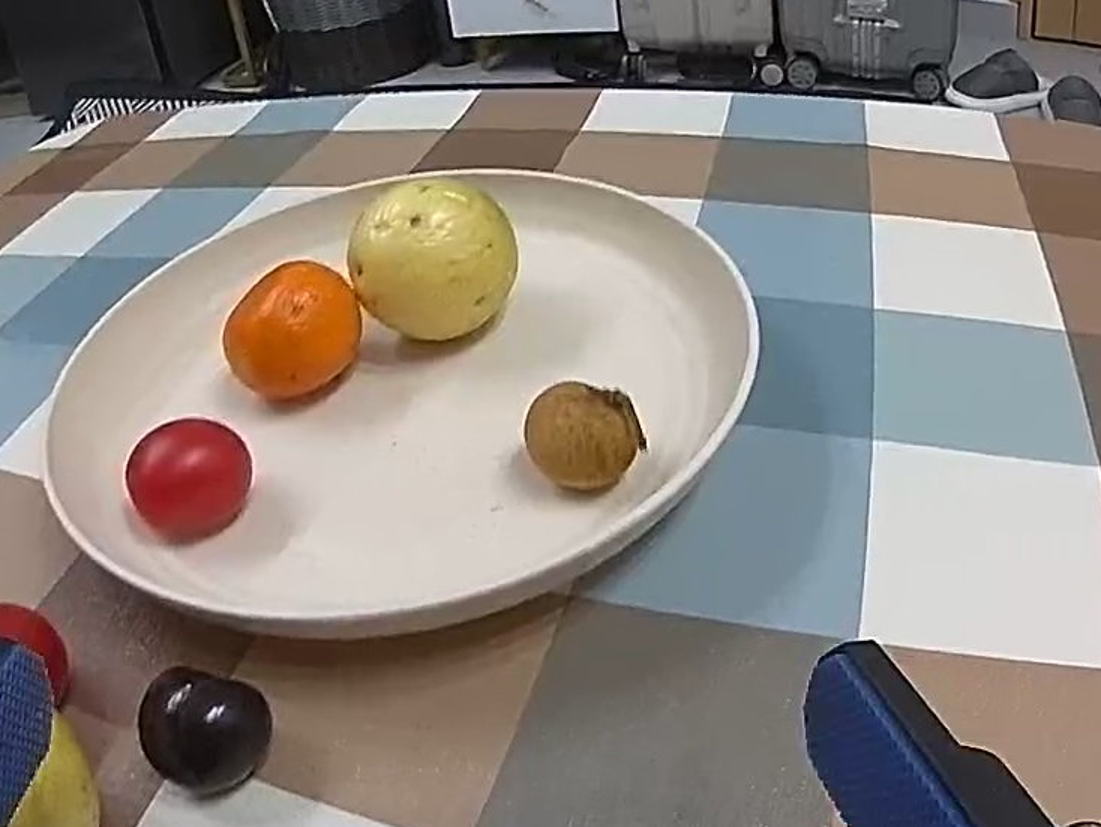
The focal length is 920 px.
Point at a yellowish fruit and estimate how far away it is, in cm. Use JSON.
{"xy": [431, 257], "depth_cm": 26.5}
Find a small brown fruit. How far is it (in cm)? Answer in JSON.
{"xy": [581, 433], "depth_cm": 21.8}
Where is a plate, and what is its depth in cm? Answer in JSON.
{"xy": [398, 508], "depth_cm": 24.1}
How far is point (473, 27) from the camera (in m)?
1.911
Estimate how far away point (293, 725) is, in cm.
19.5
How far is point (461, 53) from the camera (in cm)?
201.2
